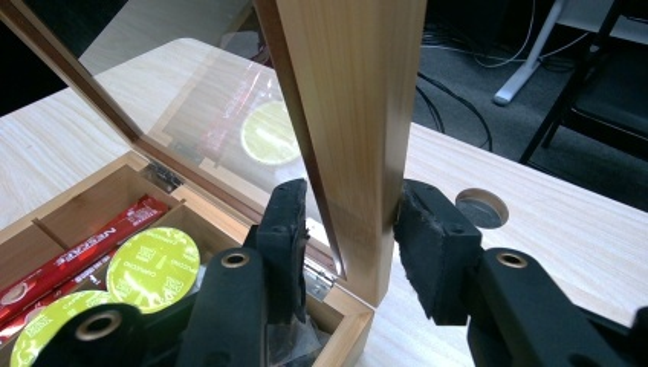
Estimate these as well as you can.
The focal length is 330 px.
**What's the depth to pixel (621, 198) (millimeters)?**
Its depth is about 1123 millimeters.

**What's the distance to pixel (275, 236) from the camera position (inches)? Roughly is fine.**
It's roughly 3 inches from the lens.

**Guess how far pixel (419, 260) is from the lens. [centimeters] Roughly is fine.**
8 centimeters.

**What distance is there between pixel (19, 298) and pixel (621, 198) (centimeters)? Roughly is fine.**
Estimated: 151 centimeters.

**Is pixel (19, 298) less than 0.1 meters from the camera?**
no

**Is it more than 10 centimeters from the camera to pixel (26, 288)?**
yes

